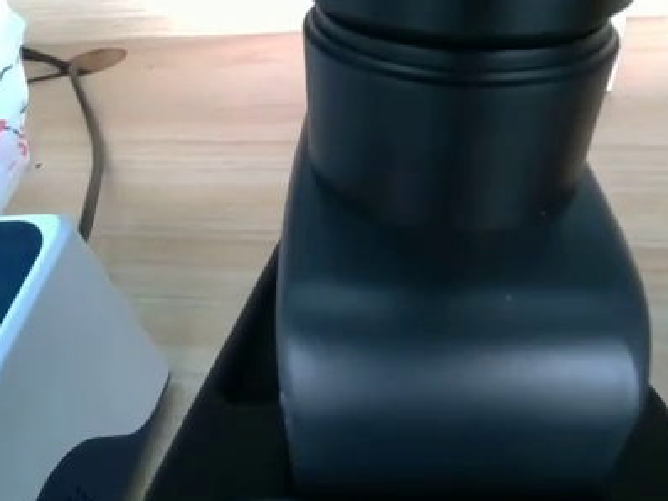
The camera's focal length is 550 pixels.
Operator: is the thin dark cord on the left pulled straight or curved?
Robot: it's curved
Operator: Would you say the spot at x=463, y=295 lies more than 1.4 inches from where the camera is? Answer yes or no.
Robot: yes
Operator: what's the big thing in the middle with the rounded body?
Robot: it's a smooth black piece with a cylindrical top, maybe part of the robot or gripper.
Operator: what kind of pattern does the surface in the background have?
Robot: light wood grain
